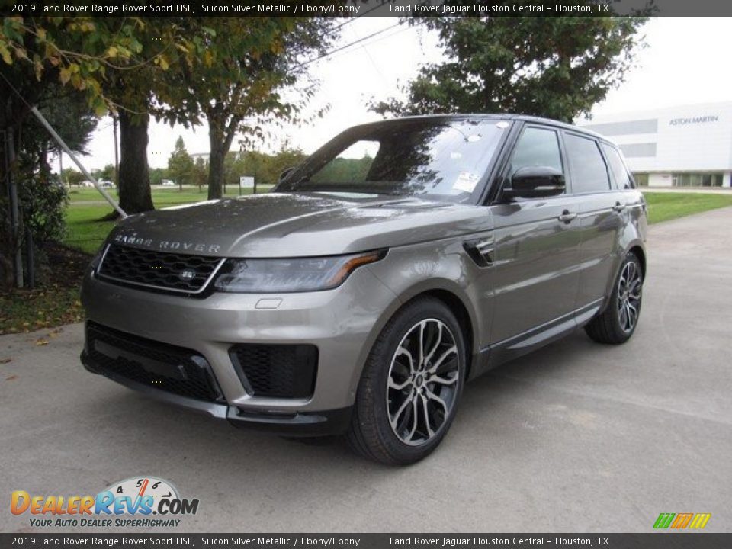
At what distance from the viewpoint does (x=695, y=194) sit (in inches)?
1484

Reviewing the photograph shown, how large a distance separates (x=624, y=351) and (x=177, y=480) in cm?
393

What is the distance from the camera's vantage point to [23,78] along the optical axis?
649 cm

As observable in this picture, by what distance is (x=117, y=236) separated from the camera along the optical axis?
3.18 meters

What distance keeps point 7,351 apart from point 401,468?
360cm

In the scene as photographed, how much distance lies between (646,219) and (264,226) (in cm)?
440

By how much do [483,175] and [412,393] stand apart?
139 centimetres

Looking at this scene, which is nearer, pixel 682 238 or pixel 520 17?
pixel 520 17

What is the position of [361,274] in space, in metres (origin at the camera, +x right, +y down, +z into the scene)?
(-0.02, 0.00, 2.64)

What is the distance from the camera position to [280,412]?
257cm

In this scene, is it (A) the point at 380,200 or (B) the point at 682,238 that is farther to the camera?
(B) the point at 682,238

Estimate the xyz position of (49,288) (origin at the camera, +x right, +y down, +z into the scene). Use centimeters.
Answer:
(-371, 17, 696)

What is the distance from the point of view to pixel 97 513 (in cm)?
261

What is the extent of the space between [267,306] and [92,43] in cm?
268

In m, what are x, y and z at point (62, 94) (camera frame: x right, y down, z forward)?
(-3.90, -2.32, 7.62)

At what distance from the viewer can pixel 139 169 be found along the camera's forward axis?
14.3 metres

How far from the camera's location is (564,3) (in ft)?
35.3

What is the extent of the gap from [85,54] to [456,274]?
297 centimetres

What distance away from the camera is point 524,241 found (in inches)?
144

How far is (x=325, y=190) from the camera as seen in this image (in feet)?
13.2

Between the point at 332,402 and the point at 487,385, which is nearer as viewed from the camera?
the point at 332,402

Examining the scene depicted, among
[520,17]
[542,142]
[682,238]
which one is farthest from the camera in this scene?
[682,238]

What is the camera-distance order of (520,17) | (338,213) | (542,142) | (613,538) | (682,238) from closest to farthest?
(613,538) → (338,213) → (542,142) → (520,17) → (682,238)
